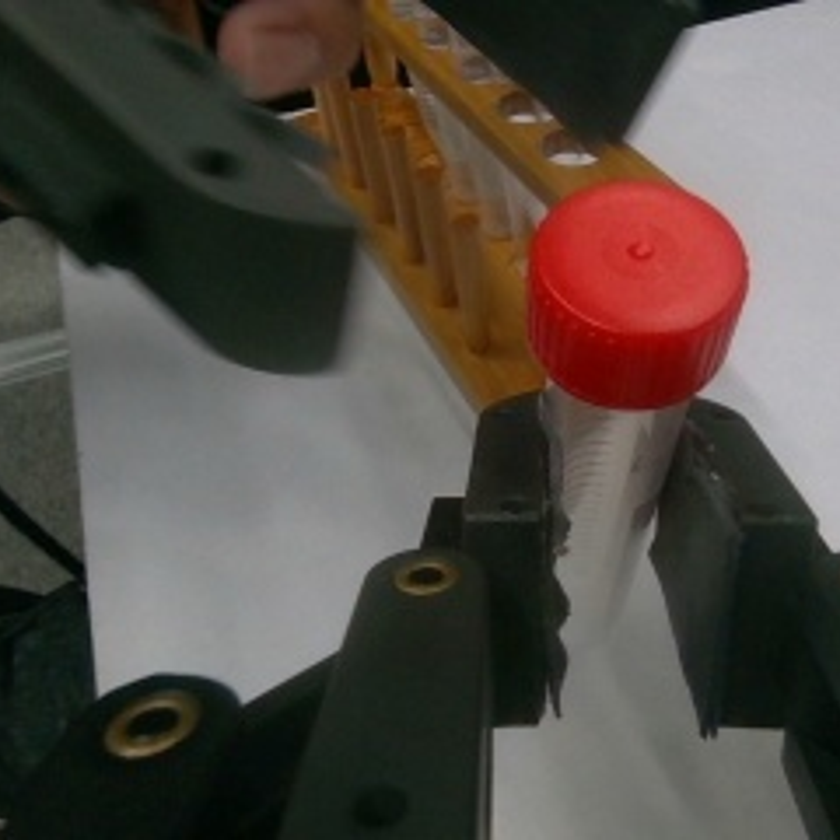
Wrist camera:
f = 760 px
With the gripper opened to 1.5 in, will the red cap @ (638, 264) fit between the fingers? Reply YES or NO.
YES

